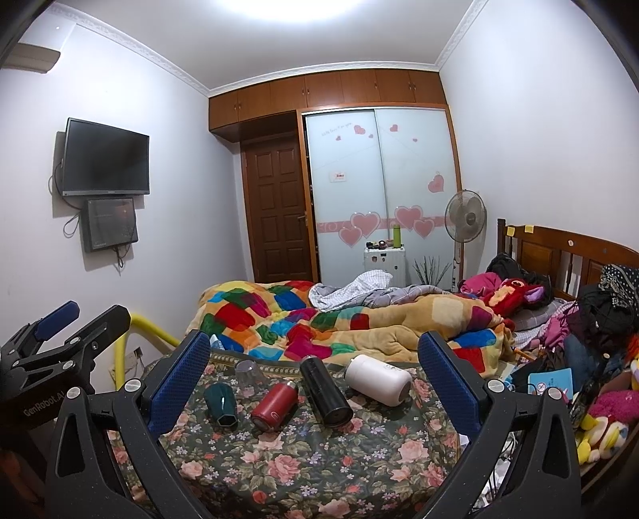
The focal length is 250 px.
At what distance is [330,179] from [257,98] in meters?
1.204

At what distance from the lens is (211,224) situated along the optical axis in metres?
2.412

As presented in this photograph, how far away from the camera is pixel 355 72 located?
193.4 cm

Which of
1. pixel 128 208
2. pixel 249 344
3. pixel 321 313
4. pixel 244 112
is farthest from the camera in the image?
pixel 244 112

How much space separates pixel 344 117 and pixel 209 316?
2.136 m

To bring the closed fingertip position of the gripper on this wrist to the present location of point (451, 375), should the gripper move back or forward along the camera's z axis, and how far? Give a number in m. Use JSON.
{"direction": "back", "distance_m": 0.049}

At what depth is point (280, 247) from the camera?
3.100 m

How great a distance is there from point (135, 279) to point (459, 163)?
2.914 metres

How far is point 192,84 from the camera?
180.2cm

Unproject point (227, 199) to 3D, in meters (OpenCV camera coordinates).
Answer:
(-1.006, -0.776, 2.777)

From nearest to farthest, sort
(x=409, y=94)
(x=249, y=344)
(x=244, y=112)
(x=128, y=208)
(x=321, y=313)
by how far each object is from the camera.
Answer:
(x=249, y=344) → (x=321, y=313) → (x=128, y=208) → (x=409, y=94) → (x=244, y=112)

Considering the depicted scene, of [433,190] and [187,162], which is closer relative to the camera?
[187,162]

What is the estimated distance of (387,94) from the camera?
1.946m

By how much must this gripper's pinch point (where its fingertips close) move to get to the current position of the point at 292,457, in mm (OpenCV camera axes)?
(-37, 315, 219)

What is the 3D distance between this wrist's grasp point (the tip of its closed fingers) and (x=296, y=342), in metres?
0.774

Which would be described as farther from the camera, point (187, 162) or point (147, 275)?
point (187, 162)

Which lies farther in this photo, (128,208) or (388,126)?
(388,126)

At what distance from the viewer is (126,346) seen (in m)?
1.167

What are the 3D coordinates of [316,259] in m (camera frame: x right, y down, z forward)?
(0.042, -0.047, 2.415)

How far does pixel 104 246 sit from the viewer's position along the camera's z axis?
39.83 inches

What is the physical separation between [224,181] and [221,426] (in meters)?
2.764

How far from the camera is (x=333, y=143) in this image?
218.6 centimetres

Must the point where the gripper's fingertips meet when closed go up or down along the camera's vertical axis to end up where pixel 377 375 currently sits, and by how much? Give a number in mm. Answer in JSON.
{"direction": "down", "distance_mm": 189}

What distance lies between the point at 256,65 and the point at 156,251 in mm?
1975

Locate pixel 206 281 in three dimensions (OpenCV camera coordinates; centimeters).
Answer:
(-102.1, 16.9, 224.0)

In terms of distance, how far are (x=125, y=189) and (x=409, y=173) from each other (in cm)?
233.7

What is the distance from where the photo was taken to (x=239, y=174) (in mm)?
2967
